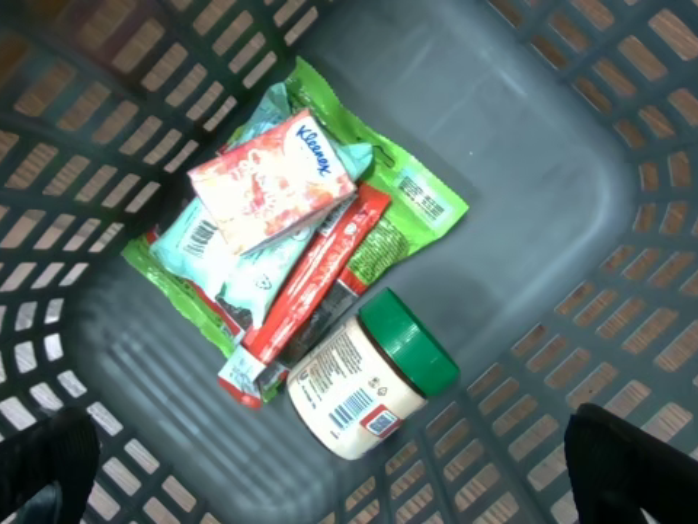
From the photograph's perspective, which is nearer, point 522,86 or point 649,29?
point 649,29

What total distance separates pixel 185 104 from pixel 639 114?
0.247 meters

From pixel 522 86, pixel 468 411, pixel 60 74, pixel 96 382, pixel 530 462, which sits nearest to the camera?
pixel 60 74

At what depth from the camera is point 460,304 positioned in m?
0.312

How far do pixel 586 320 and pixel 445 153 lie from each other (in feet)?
0.428

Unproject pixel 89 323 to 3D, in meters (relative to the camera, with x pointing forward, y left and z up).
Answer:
(0.330, 0.186, -0.044)

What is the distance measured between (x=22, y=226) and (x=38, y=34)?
10.5 cm

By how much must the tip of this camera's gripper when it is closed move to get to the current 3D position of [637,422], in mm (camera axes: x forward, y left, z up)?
(84, -112, -27)

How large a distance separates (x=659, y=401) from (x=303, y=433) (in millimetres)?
221

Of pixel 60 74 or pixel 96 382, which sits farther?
pixel 96 382

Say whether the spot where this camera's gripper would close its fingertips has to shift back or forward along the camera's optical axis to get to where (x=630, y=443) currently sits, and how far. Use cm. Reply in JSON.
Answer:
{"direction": "back", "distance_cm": 1.9}

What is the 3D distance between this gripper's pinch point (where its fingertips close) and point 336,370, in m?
0.166

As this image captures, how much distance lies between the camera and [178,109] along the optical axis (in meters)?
0.254

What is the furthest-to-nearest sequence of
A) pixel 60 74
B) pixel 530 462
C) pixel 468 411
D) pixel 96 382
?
pixel 96 382 → pixel 468 411 → pixel 530 462 → pixel 60 74

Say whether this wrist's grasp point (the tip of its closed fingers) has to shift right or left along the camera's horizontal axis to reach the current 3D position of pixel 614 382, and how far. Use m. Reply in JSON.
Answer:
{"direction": "right", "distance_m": 0.117}

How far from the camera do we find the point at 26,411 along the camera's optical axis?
0.882 ft

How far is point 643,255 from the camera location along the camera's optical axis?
25.6 centimetres

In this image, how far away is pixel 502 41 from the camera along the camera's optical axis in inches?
11.63

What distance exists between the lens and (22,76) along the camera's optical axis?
0.551 ft

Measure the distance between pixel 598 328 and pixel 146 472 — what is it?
0.286 m

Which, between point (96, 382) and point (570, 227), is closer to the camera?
point (570, 227)

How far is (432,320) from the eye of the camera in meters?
0.314

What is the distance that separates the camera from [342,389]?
0.839 ft

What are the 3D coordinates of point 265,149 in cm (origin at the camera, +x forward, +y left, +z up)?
(24.7, 4.4, 5.9)

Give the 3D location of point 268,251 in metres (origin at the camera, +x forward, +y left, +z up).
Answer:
(0.271, 0.047, 0.006)

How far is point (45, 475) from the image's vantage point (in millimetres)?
77

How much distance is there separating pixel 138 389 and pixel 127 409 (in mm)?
15
